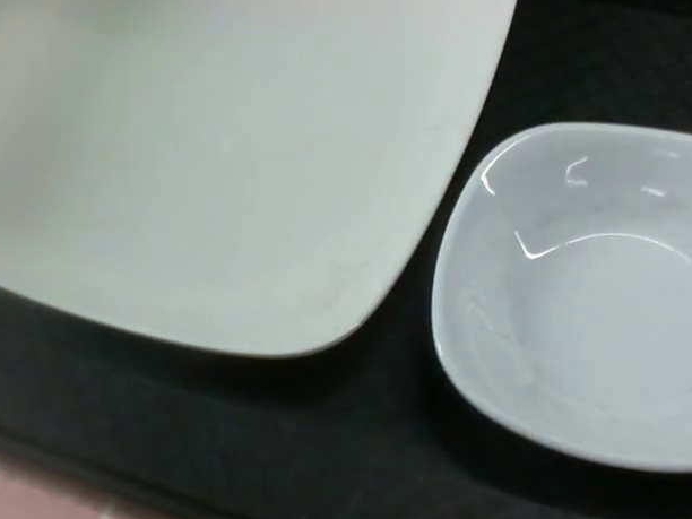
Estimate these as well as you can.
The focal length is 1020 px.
lens-to-point (273, 226) distance:
0.409 metres
point (13, 202) depth:
0.417 metres
point (372, 355) depth estimate:
0.386 metres
distance from point (556, 84) to point (273, 226):
0.138 metres
dist point (13, 202) to point (182, 140):
0.075 metres
